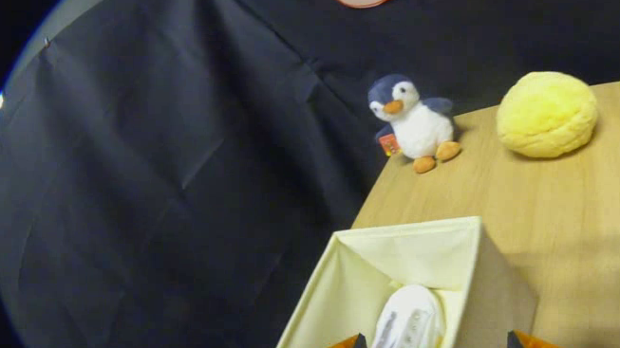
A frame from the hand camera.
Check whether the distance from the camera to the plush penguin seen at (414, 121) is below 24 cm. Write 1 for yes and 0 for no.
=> 0
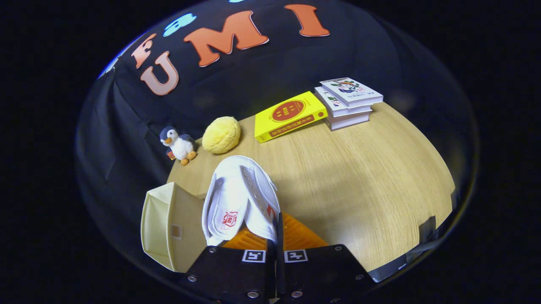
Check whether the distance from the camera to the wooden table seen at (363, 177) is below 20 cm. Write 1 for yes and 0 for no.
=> 0
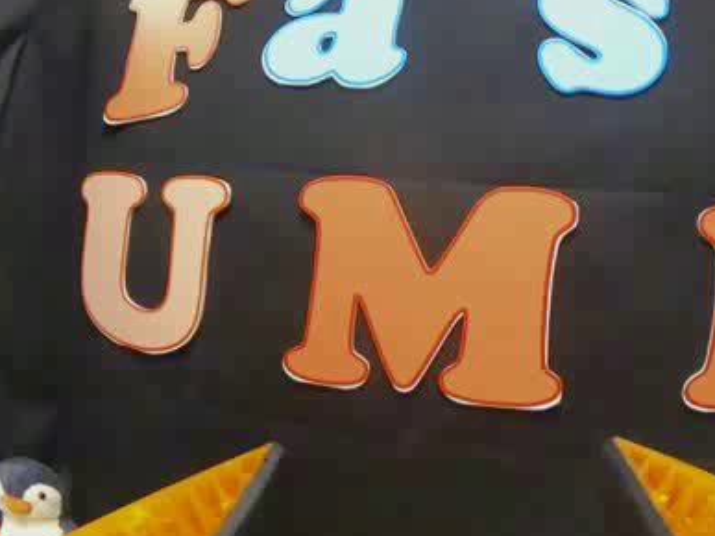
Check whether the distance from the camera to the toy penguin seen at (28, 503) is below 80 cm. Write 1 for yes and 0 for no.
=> 1
